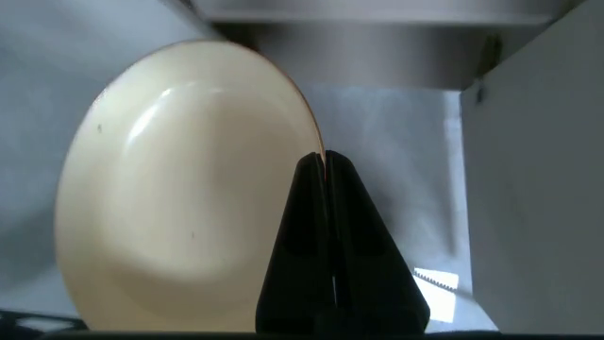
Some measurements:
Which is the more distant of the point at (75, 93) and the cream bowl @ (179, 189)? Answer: The point at (75, 93) is more distant.
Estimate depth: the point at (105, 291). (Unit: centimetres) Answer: It's 16.2 centimetres away.
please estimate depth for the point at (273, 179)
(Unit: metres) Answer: Around 0.164 metres.
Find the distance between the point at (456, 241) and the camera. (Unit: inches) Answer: Around 28.5 inches.
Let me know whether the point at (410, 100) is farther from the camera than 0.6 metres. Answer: yes
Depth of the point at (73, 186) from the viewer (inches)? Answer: Somewhere near 6.8 inches.
